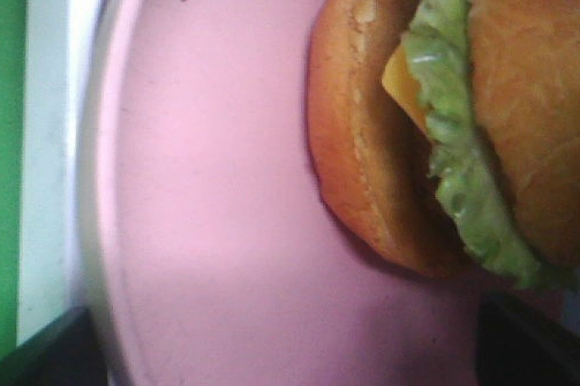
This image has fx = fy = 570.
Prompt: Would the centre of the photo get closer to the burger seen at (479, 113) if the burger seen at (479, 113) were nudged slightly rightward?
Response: No.

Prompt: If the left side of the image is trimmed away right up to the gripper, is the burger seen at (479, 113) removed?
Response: No.

